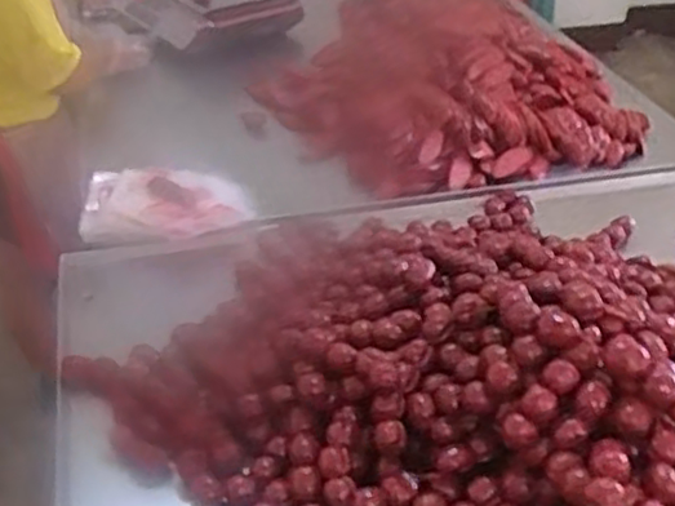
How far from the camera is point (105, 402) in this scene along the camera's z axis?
97.1 cm

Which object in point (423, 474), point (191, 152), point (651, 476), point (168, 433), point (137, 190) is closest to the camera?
point (651, 476)

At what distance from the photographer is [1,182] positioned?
5.135 ft

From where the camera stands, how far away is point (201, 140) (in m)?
1.57

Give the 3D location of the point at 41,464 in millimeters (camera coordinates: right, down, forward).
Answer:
(-710, 507, 1976)

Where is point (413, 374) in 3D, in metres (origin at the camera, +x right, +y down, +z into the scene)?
(0.080, 0.128, 0.874)

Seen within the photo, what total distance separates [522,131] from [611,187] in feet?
0.58

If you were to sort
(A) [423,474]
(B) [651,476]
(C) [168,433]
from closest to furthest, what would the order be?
1. (B) [651,476]
2. (A) [423,474]
3. (C) [168,433]

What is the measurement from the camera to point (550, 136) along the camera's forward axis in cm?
143.4

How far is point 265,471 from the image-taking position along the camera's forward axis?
870mm

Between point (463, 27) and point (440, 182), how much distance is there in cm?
42.3

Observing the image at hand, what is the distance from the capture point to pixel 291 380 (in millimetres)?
916

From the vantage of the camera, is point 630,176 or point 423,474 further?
point 630,176

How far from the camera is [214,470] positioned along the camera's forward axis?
2.915 ft

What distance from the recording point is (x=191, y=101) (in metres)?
1.64

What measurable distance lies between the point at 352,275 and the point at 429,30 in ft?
2.33

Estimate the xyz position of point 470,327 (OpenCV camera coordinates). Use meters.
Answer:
(0.144, 0.081, 0.907)

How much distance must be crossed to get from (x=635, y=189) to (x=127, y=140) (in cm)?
93.6

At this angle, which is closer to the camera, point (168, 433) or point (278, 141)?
point (168, 433)

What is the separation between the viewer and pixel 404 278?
3.298ft

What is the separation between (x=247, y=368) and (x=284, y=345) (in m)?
0.05

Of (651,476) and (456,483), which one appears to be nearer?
(651,476)
